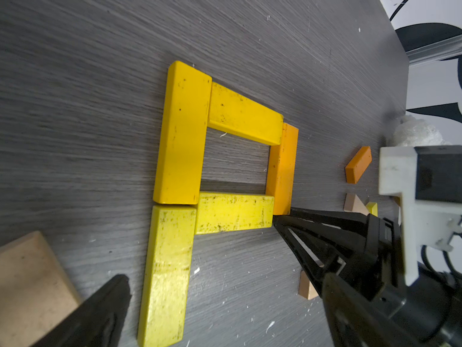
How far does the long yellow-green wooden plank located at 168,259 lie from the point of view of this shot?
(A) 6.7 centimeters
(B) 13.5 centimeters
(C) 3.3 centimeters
B
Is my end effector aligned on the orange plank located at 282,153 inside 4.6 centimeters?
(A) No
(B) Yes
A
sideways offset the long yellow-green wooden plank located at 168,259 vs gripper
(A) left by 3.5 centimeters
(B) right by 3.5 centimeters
A
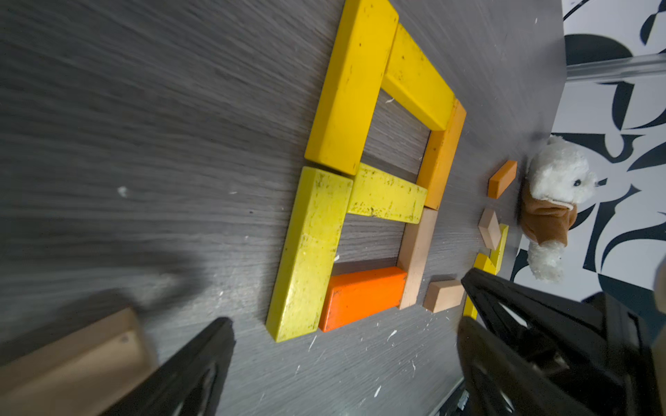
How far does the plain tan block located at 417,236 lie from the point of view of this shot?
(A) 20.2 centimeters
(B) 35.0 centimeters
A
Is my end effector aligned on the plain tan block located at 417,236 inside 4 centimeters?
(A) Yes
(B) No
B
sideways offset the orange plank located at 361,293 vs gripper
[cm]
right by 1.7 centimeters
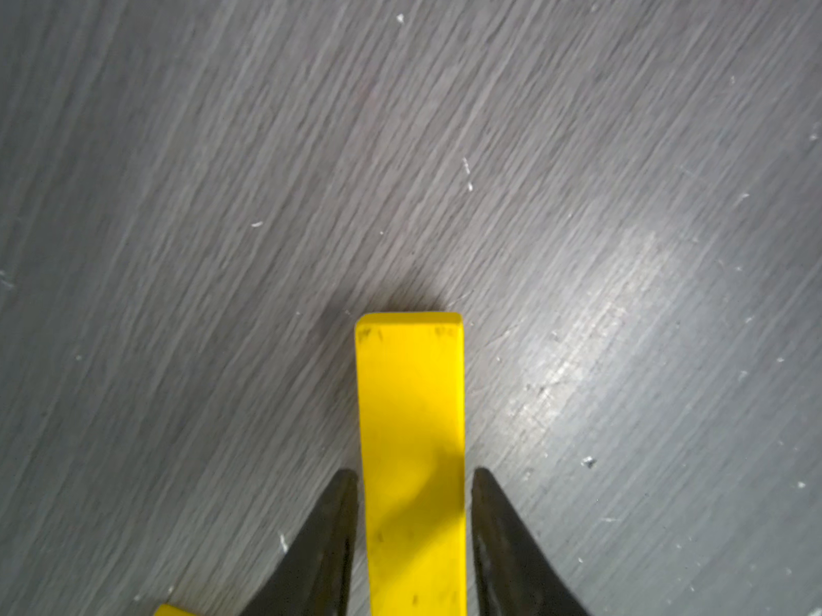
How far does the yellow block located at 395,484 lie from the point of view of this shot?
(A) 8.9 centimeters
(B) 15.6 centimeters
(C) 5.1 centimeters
A
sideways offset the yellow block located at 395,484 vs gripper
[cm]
left by 0.3 centimeters
